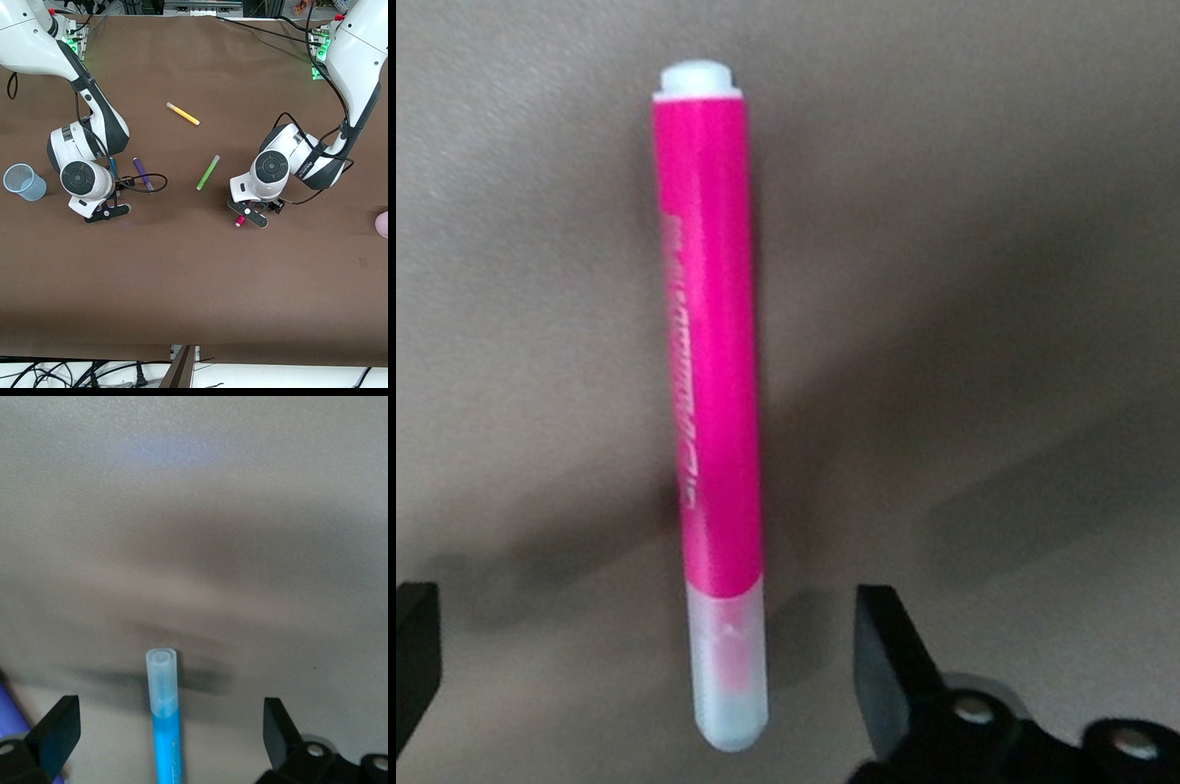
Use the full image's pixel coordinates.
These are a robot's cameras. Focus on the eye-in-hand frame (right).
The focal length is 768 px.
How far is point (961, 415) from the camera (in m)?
0.144
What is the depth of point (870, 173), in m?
0.131
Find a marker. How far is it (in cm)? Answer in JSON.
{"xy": [706, 368], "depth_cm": 12.8}
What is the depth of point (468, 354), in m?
0.140
